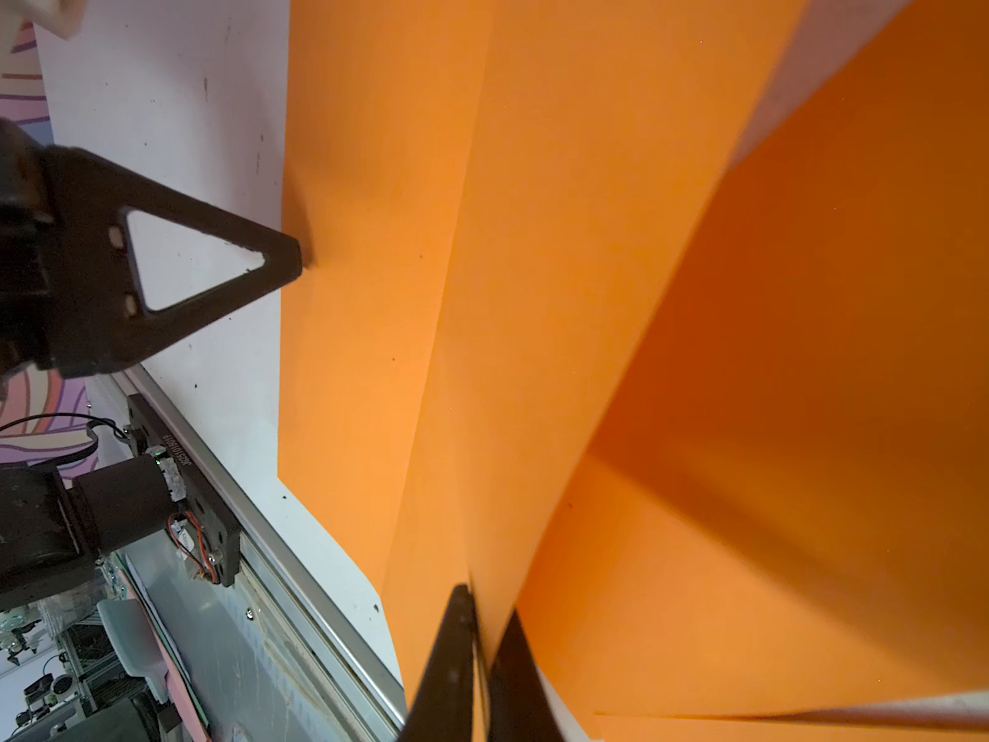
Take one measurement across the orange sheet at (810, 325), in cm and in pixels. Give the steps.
Actual span ~ 13.4 cm
Endpoints: (810, 100), (810, 707)
Span in the image = 707 - 100 = 607 px
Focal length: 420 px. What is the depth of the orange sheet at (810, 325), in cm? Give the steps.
Distance = focal length * actual span / span in the image = 420 * 13.4 / 607 = 9.3 cm
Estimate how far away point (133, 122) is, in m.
0.28
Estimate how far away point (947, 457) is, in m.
0.08
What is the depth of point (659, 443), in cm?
11.5
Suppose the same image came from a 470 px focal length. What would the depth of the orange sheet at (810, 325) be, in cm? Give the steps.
Distance = focal length * actual span / span in the image = 470 * 13.4 / 607 = 10.4 cm
